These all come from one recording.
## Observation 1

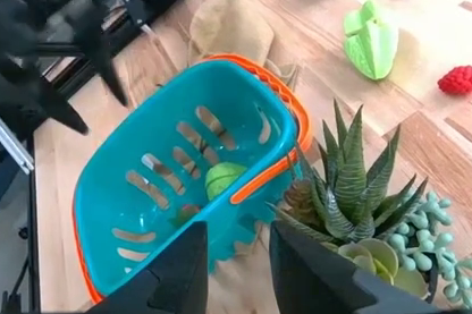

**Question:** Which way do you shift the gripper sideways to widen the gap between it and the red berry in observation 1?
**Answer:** left

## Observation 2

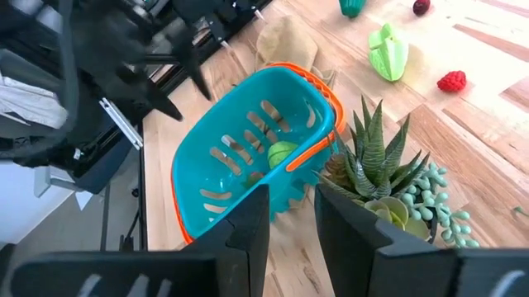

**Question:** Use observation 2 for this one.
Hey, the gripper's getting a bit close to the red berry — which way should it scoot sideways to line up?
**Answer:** right

